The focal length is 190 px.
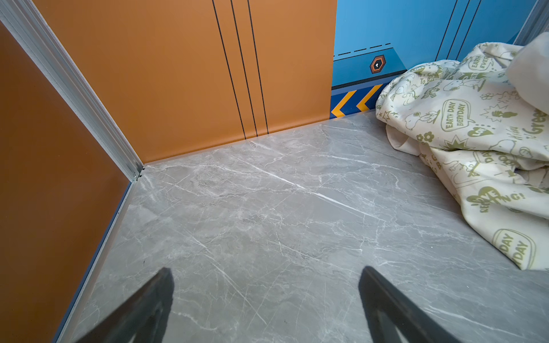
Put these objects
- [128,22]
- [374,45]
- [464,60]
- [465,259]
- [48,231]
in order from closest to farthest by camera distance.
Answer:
[465,259] → [48,231] → [128,22] → [464,60] → [374,45]

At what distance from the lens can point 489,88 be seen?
1.121 ft

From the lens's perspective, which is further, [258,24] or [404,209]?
[258,24]

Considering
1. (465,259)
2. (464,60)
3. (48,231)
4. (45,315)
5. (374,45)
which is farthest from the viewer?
(374,45)

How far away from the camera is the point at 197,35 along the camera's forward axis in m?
0.426

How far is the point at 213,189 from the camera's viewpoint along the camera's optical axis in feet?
1.431

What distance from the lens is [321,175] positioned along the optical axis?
41.9 centimetres

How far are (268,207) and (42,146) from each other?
16.77 inches

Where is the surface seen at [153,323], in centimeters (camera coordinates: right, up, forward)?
(-4.7, -6.0, 7.9)

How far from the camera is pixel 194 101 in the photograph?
51.1 cm

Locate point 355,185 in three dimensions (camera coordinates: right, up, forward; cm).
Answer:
(17.5, -3.2, 38.6)

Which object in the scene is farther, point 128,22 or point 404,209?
point 128,22

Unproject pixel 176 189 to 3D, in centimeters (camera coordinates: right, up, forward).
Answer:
(-21.9, -4.6, 45.6)

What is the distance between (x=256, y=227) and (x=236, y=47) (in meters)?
0.386

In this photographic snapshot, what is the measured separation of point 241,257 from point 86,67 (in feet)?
1.667

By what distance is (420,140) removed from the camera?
1.214ft

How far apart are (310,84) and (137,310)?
0.568 metres

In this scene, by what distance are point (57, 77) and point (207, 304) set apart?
51.1cm

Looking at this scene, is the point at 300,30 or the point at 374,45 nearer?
the point at 300,30

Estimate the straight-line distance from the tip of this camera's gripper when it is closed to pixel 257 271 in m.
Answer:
0.224

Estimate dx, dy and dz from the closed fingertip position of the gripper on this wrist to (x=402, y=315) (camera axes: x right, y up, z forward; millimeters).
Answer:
(48, 2, -26)

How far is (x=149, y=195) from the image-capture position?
0.452 metres

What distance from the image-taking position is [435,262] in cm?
26.9

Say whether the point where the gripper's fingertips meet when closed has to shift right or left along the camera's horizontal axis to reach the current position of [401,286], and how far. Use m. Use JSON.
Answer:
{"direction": "right", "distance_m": 0.178}

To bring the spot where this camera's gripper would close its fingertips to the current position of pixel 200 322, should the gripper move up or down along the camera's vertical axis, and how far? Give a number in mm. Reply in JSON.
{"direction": "down", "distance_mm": 144}

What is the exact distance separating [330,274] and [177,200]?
0.339 m

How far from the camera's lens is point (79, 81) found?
16.72 inches
